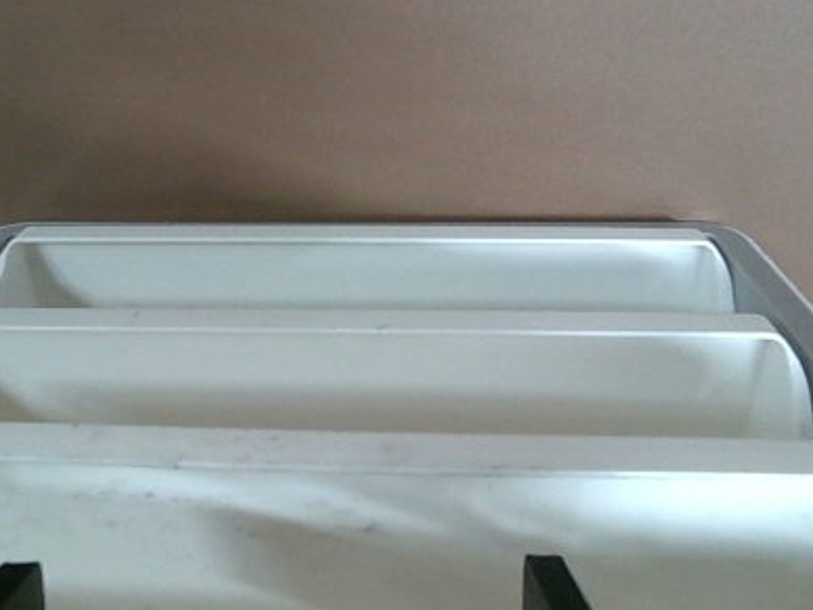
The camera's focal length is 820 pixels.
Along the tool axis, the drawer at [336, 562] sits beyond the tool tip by 10 millimeters.
